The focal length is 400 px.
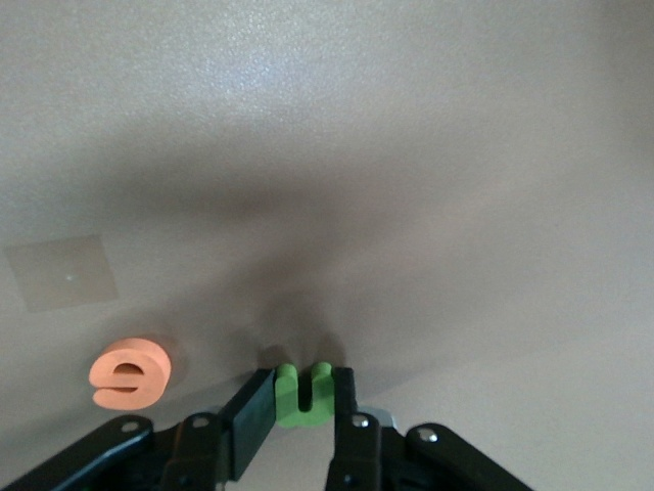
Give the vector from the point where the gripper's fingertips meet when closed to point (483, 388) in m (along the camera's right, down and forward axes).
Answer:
(0.077, 0.001, 0.006)

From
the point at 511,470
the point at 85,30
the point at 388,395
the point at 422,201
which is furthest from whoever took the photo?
the point at 511,470

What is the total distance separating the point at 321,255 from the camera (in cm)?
14.2

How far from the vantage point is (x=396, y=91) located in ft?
0.424

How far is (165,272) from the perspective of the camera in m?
0.135

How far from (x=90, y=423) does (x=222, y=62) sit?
13.9cm

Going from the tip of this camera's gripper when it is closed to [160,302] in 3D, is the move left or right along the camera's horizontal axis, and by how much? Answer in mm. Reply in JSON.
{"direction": "left", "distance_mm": 48}

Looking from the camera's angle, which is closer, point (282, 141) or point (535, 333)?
point (282, 141)

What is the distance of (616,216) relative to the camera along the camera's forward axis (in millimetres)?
155

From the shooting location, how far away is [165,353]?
0.470ft

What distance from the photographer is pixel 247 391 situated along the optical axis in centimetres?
13.6

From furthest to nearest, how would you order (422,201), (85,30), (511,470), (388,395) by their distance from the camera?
1. (511,470)
2. (388,395)
3. (422,201)
4. (85,30)

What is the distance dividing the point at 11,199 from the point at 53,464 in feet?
0.260

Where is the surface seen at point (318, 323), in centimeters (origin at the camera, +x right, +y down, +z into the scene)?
(-0.4, 2.9, 14.9)

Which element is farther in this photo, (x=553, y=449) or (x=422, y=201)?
(x=553, y=449)

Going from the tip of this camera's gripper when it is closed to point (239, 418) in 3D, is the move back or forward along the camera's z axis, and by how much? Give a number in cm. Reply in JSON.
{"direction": "back", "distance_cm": 4.7}

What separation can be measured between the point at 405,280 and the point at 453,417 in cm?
7.1

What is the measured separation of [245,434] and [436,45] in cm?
13.5

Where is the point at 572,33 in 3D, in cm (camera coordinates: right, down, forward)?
(8.2, -7.2, 13.2)

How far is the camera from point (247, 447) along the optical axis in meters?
0.120

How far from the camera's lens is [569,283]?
16.1 cm

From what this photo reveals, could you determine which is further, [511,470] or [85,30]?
[511,470]

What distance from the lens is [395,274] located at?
0.148 m

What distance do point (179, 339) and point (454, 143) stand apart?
0.120 meters

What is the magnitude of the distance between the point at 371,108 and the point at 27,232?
0.386 feet

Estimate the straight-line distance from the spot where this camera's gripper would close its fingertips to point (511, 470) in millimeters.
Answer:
110

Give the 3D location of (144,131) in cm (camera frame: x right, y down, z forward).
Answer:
(-5.7, -3.6, 12.2)
